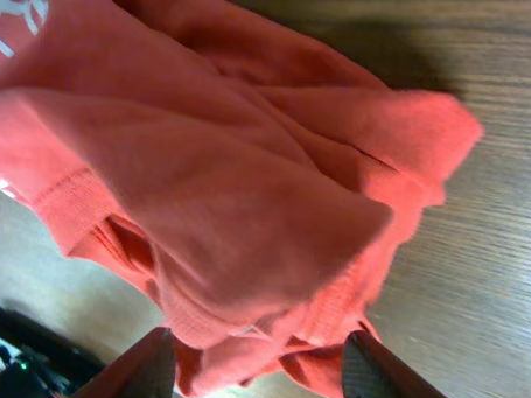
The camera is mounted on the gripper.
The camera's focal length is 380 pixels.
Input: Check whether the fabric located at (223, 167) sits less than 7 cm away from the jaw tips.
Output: yes
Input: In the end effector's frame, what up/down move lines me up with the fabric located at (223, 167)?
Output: up by 4.0 cm
